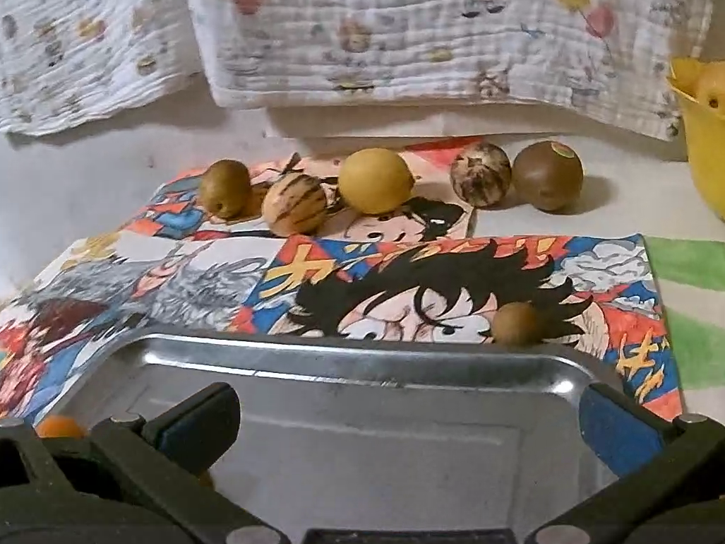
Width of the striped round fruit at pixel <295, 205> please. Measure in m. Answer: 0.051 metres
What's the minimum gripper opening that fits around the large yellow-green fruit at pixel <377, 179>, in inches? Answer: 2.4 inches
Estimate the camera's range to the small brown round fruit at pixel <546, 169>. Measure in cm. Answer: 38.1 centimetres
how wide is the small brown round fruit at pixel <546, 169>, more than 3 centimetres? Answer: yes
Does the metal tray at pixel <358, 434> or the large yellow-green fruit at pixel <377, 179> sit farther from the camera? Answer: the large yellow-green fruit
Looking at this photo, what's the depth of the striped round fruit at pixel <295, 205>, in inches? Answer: 15.7 inches
